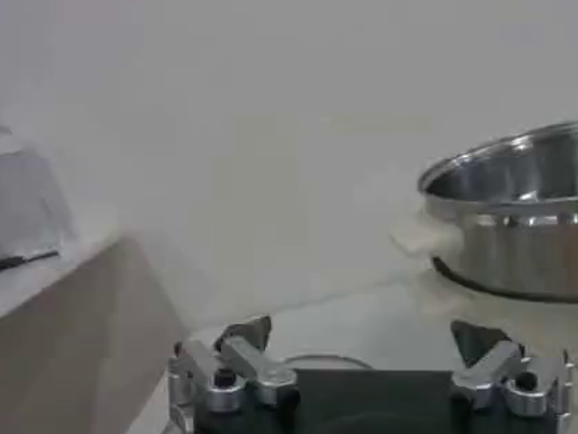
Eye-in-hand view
[request] What depth would a depth sensor at the camera report for the spot at (378,163)? Answer in a sentence.
[reply] The depth of the spot at (378,163) is 70.4 cm.
[request] What's the z-distance of the spot at (512,56) from the camera? Answer in a sentence.
[reply] In this image, the depth of the spot at (512,56) is roughly 62.2 cm.
[request] Estimate the true distance between the spot at (512,56) and the spot at (399,281). Answer in a sentence.
[reply] distance from the spot at (512,56) to the spot at (399,281) is roughly 38.7 cm
[request] What is the distance between the camera and the spot at (399,281)? Answer in a sentence.
[reply] Measured from the camera, the spot at (399,281) is 75.3 cm away.
[request] For this image, determine the depth of the spot at (120,53). Answer in a sentence.
[reply] The distance between the lens and the spot at (120,53) is 71.8 cm.
